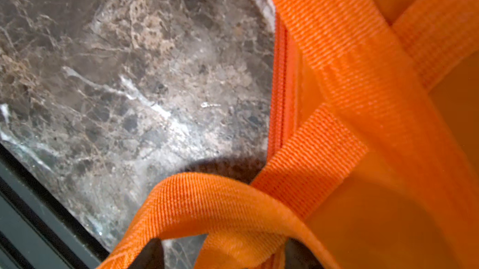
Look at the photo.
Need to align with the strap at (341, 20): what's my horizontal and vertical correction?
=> Right: 43 mm / up: 80 mm.
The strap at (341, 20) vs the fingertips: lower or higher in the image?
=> Higher.
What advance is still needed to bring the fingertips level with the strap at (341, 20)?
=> 31 mm.
